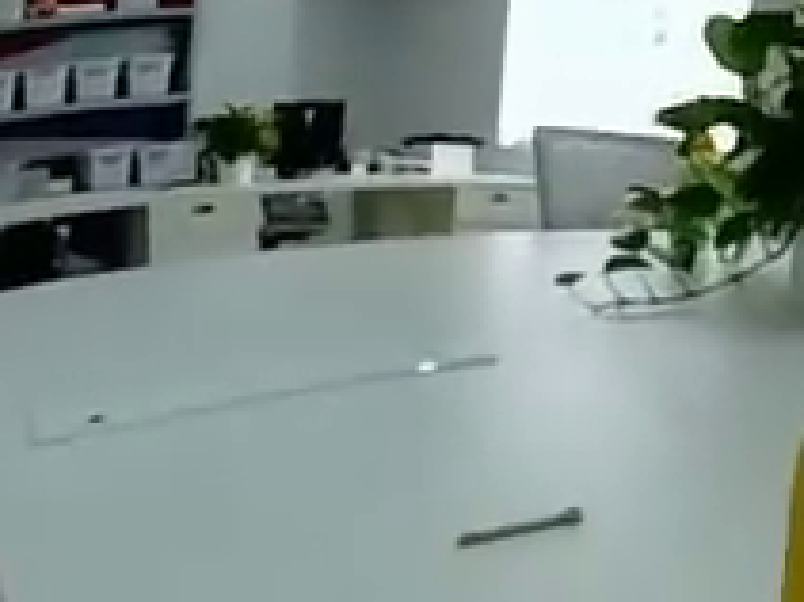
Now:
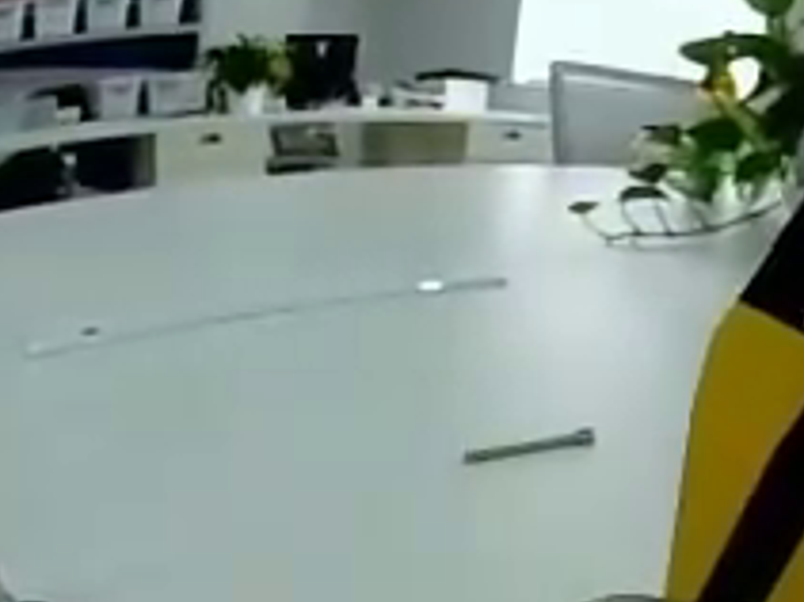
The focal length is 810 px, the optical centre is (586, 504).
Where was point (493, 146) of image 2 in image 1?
[481, 210]
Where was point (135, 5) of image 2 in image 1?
[123, 75]
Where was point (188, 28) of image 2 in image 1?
[177, 98]
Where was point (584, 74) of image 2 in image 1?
[567, 137]
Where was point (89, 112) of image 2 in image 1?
[81, 182]
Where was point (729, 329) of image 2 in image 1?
moved
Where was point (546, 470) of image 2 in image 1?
[539, 550]
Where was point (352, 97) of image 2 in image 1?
[341, 164]
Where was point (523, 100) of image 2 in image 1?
[509, 163]
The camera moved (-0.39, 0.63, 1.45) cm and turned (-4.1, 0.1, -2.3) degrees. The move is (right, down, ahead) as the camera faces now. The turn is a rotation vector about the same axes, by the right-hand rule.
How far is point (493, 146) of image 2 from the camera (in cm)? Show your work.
Same point in image 1: (481, 210)
Lens distortion: too large to triangulate
Estimated depth: about 320.4 cm
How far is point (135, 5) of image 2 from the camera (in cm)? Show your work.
Same point in image 1: (123, 75)
Lens distortion: too large to triangulate
Estimated depth: about 376.4 cm
